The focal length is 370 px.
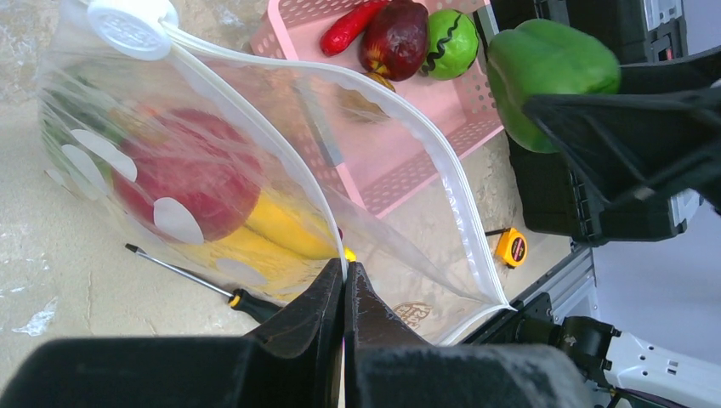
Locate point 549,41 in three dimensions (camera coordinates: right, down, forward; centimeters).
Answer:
(12.2, -10.8, 24.0)

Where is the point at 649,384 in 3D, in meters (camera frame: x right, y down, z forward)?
(0.345, 0.218, 0.441)

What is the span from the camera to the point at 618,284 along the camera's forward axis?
2.490 feet

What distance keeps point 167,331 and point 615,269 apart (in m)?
0.819

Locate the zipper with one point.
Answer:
(305, 173)

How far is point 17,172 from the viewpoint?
262 mm

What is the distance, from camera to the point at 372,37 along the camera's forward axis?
399 mm

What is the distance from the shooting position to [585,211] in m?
0.538

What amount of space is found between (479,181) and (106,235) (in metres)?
0.481

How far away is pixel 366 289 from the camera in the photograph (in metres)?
0.109

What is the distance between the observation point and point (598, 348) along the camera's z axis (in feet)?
1.614

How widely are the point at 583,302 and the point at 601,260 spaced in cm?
9.6

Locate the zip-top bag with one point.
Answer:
(170, 170)

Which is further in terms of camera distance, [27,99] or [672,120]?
[27,99]

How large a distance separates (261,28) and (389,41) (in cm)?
13.8

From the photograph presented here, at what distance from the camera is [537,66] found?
233 millimetres

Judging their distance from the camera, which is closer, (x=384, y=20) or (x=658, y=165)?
(x=658, y=165)

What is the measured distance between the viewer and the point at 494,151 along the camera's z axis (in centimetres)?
59.4

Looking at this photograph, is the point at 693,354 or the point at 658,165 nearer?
the point at 658,165
